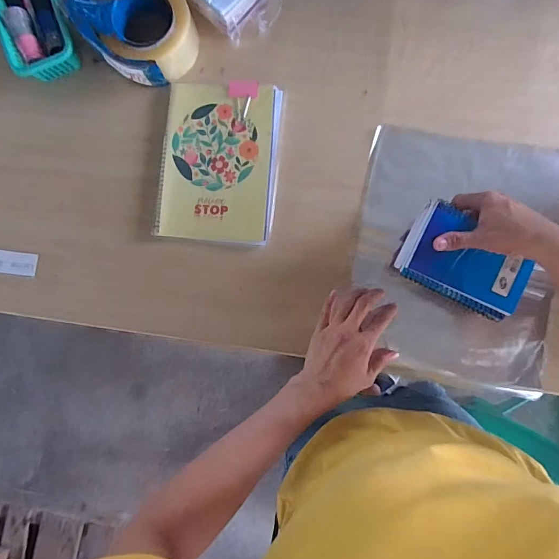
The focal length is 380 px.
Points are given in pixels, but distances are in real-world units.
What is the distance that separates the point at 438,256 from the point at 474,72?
0.993ft

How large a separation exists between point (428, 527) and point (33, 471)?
72.94 inches

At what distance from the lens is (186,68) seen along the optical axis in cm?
56.4

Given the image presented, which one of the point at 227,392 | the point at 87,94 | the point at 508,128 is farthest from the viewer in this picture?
the point at 227,392

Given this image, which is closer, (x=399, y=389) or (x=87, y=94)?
(x=87, y=94)

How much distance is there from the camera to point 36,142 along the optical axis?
1.876ft

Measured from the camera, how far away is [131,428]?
5.101 ft

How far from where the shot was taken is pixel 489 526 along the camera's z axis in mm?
188

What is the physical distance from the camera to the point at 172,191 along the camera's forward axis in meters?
0.546

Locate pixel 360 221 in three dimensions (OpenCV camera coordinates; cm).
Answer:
(11.2, -8.2, 52.6)

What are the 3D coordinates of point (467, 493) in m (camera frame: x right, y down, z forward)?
(0.104, 0.118, 0.212)

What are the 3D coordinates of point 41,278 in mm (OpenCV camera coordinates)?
(-343, -3, 566)

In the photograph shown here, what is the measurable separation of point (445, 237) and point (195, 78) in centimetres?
42.9

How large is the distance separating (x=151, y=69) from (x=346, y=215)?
1.092 ft

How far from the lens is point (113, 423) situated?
5.201 feet

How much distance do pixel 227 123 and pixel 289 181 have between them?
0.126 m

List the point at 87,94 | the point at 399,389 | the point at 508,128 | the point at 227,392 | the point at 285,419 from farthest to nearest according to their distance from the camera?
the point at 227,392
the point at 399,389
the point at 87,94
the point at 508,128
the point at 285,419

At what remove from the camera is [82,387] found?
63.95 inches

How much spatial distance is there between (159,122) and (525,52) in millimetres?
537

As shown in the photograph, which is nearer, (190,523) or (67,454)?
(190,523)

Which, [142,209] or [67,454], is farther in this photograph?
[67,454]

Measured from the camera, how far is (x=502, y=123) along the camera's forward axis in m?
0.526

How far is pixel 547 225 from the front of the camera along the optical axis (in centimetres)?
38.6
